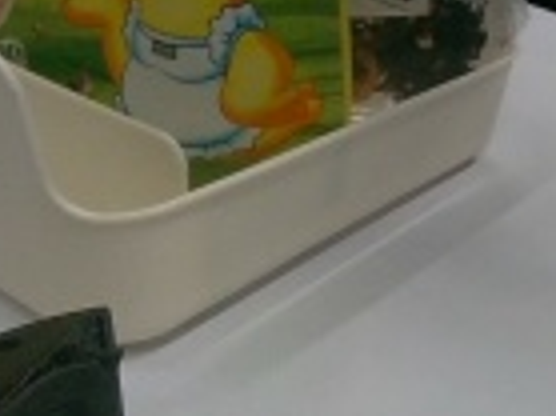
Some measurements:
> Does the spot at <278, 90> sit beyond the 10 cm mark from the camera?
yes
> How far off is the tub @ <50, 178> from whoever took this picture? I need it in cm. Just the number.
22.9
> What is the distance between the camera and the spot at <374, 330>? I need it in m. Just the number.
0.277
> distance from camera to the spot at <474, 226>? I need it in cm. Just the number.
33.5
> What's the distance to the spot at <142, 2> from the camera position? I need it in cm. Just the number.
26.9
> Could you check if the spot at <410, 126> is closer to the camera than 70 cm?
yes
